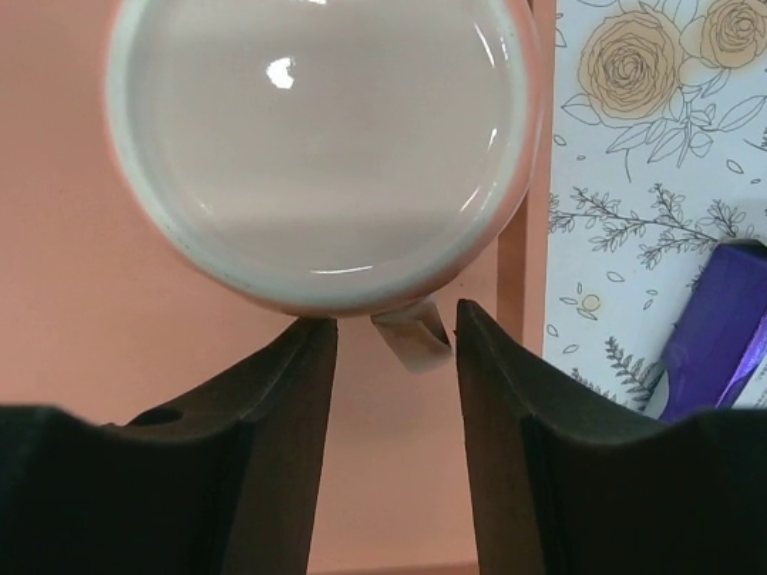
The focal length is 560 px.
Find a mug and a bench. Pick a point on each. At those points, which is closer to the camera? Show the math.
Mug: at (318, 91), depth ≈ 9.4 cm
Bench: at (656, 148), depth ≈ 21.2 cm
Depths: 9.4 < 21.2
Closer: mug
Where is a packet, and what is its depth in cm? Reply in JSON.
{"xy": [756, 340], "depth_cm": 19.2}
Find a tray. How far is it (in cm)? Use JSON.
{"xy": [30, 362], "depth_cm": 20.0}
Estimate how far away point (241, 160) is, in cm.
9.6
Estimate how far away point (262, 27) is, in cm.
9.1
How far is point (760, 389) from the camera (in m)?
0.196
